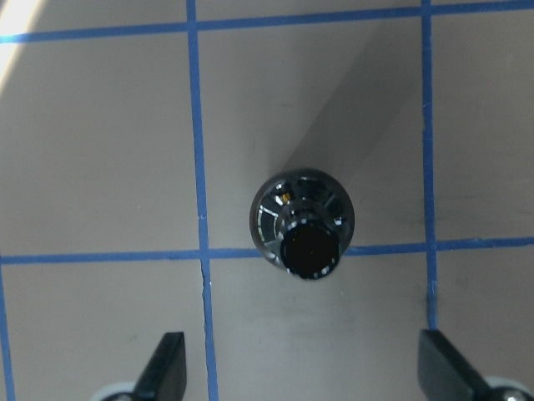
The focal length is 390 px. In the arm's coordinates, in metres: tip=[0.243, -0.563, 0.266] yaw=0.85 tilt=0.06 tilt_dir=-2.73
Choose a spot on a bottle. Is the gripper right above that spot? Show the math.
Bottle: pixel (301, 221)
Spot straight below the gripper: (294, 236)
Gap right in the picture ≈ 0.002 m
Gap up in the picture ≈ 0.042 m
Picture right, in the arm's axes = (cos(yaw), sin(yaw)) = (cos(0.85), sin(0.85)) = (0.660, 0.751)
Picture up, in the arm's axes = (-sin(yaw), cos(yaw)) = (-0.751, 0.660)
Move = gap right × picture right + gap up × picture up = 0.002 × (0.660, 0.751) + 0.042 × (-0.751, 0.660) = (-0.030, 0.029) m
Goal = tip + move = (0.243, -0.563) + (-0.030, 0.029) = (0.213, -0.534) m
Length of the move = √((-0.030)² + 0.029²) = 0.042 m
Lined up (within 0.02 m)? 0.042 ≥ 0.02, so no
